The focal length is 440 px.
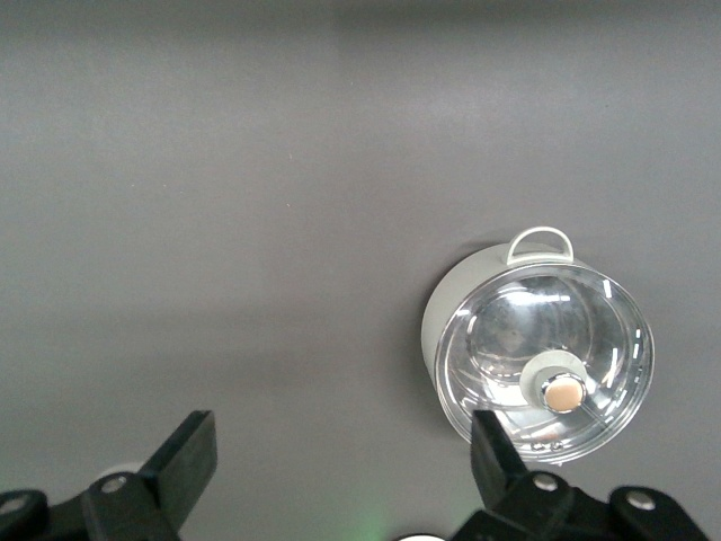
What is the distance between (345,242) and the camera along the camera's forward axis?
58.4cm

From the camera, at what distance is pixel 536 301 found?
0.549 metres

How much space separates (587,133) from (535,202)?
0.104 meters

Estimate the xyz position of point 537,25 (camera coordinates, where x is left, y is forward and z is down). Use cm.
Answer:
(-21.0, 52.1, -29.8)

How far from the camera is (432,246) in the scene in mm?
583

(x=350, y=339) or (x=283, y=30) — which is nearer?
(x=283, y=30)

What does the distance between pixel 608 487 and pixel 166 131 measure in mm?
817

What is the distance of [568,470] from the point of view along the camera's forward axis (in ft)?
2.150

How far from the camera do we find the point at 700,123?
0.542m

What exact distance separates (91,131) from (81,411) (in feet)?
1.339

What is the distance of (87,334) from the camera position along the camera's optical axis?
620mm

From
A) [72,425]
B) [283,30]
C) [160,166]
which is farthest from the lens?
[72,425]

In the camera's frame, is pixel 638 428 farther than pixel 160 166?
Yes

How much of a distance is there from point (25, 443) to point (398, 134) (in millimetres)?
718

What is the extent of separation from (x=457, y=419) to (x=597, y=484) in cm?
33.9

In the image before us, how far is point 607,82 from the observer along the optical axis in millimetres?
533

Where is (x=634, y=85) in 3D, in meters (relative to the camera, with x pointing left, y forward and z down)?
(-0.335, 0.533, -0.231)

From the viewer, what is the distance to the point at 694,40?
52.1 centimetres

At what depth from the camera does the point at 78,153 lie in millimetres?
564

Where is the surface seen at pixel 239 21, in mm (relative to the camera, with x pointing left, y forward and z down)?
(151, 526, -305)

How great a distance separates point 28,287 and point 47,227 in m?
0.095

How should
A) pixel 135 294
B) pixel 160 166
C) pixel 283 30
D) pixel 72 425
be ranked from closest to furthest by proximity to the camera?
pixel 283 30 < pixel 160 166 < pixel 135 294 < pixel 72 425
